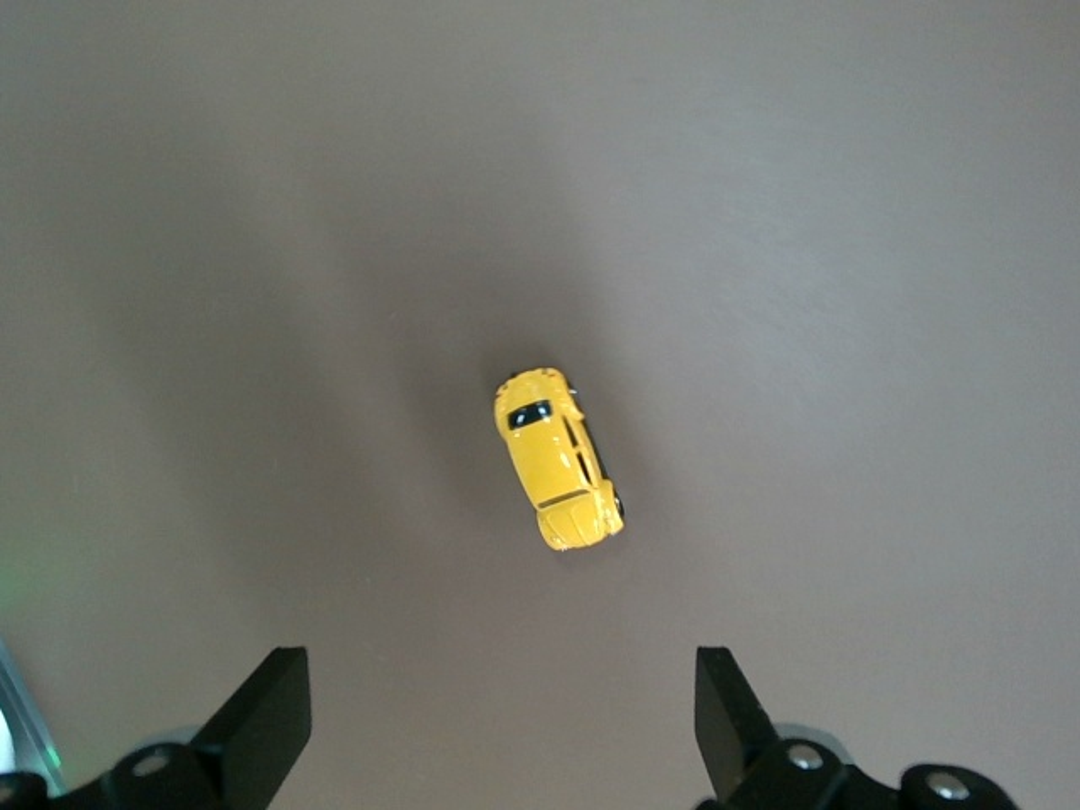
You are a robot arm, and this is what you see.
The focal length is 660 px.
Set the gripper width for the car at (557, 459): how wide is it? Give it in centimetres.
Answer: 4.5 cm
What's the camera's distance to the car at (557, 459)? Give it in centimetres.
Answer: 34.7 cm
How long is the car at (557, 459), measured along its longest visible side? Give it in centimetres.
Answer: 10.5 cm
